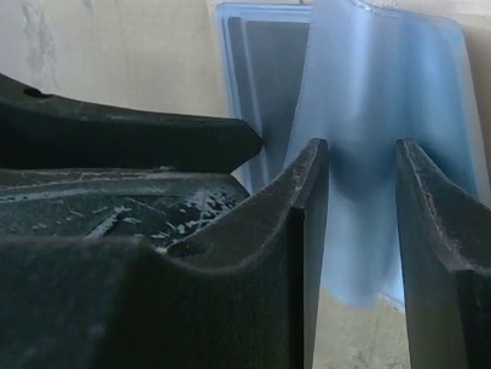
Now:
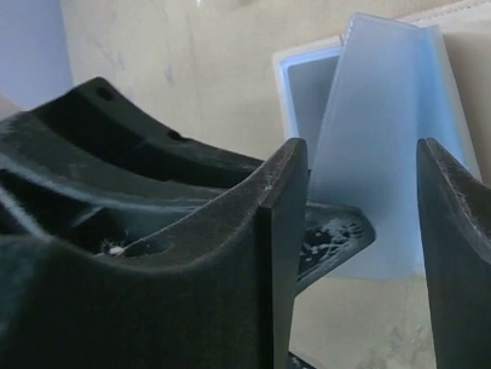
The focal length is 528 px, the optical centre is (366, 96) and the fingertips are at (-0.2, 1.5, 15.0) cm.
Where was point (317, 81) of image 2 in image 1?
[277, 46]
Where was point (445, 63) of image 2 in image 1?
[464, 66]
